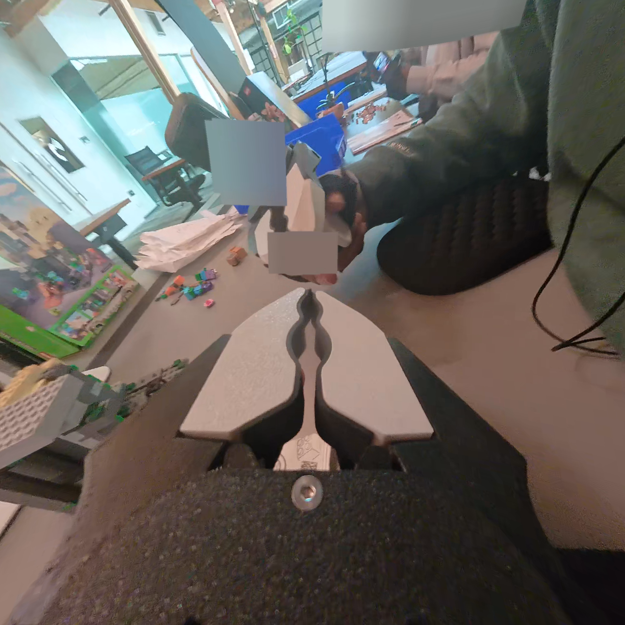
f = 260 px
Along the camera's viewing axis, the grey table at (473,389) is 17.3 cm out.
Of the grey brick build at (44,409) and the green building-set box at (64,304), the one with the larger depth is the green building-set box.
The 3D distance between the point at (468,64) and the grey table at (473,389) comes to 99.9 cm.
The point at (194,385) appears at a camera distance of 7.5 cm.
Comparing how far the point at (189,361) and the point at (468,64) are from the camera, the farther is the point at (468,64).
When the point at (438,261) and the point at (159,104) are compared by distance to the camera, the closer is the point at (438,261).
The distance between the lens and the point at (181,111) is 19.3 cm.
